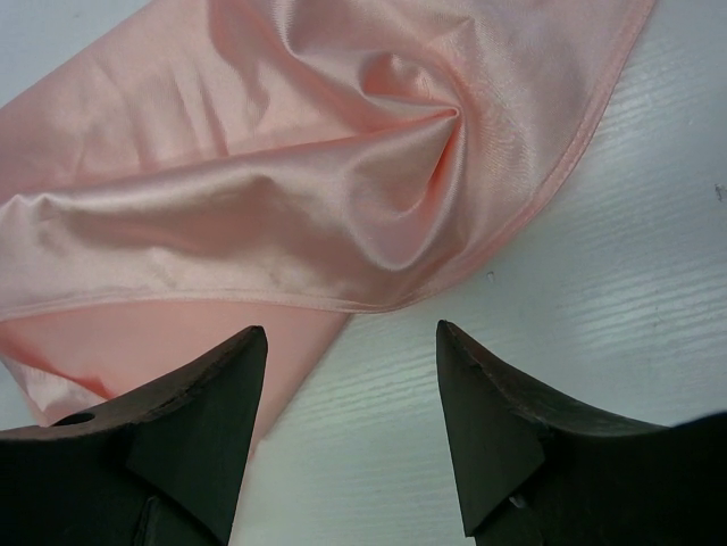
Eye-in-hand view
In this photo, does the point at 613,363 lie less than 10 cm from the point the shot was taken from?
No.
Looking from the camera, how much further away is the point at 39,291 than the point at 550,185?
11.3 cm.
what depth is the point at 548,303 at
19.7 cm.
how far the point at 640,523 from the point at 550,185
16.4 cm.
